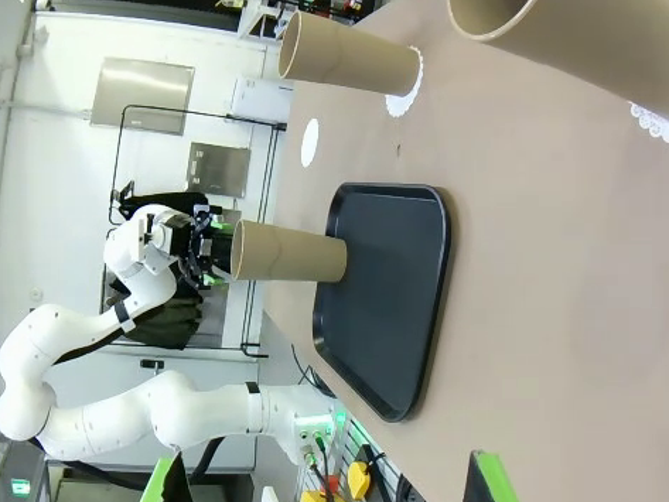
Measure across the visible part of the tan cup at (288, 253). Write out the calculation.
True size: about 6.9 cm
Edge pixels: (287, 279), (289, 229)
Size in the image = sqrt((289 - 287)^2 + (279 - 229)^2) = 50 px
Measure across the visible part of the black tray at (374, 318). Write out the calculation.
True size: about 26.6 cm
Edge pixels: (363, 398), (396, 184)
Size in the image = sqrt((396 - 363)^2 + (398 - 184)^2) = 217 px
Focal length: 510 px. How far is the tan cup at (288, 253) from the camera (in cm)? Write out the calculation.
Distance from the camera = focal length * true size / size in the image = 510 * 6.9 / 50 = 70.4 cm
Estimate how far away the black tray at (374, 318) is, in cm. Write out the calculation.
Distance from the camera = focal length * true size / size in the image = 510 * 26.6 / 217 = 62.5 cm
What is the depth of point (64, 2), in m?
3.40
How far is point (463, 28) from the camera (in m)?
0.21
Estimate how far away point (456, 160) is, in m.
0.49
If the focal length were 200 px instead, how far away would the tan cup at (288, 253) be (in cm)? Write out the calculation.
Distance from the camera = focal length * true size / size in the image = 200 * 6.9 / 50 = 27.6 cm
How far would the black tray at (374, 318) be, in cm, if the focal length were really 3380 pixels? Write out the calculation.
Distance from the camera = focal length * true size / size in the image = 3380 * 26.6 / 217 = 414.3 cm
